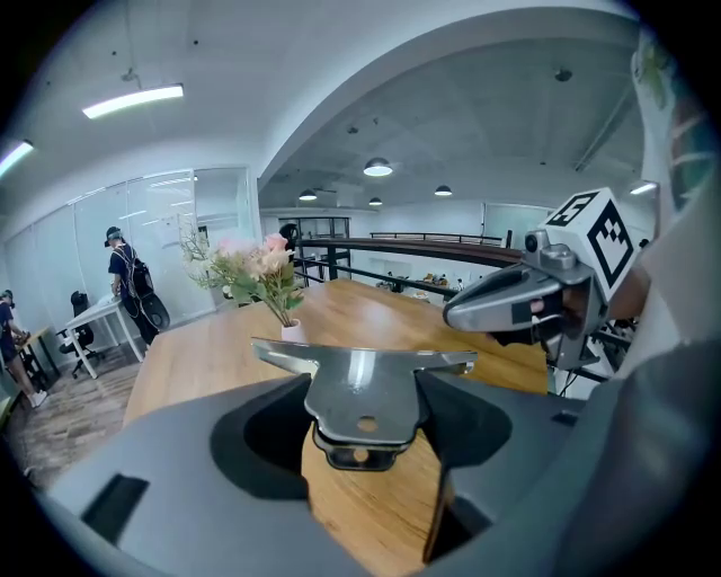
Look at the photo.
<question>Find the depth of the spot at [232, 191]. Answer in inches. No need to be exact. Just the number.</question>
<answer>112</answer>
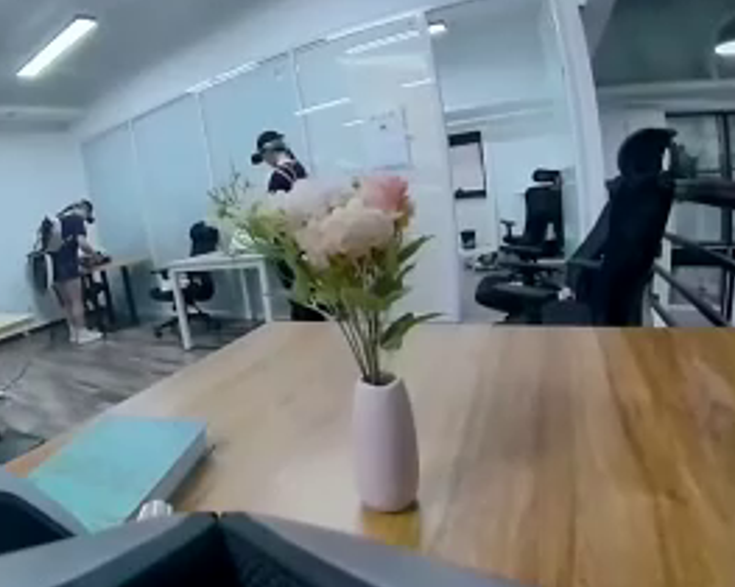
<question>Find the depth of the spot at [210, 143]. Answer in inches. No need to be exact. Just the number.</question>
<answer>141</answer>
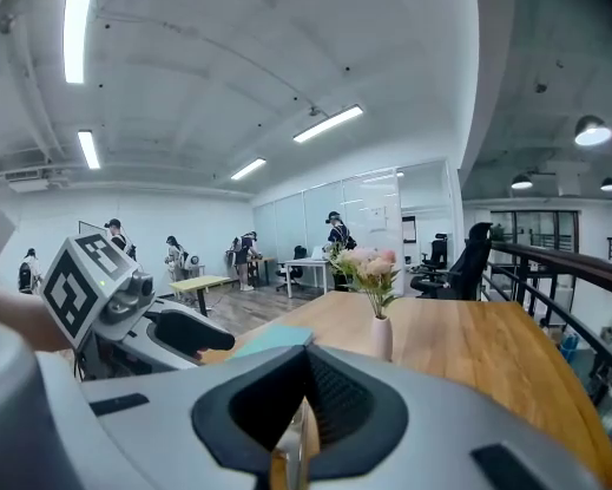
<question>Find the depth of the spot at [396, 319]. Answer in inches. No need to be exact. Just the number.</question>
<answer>23</answer>
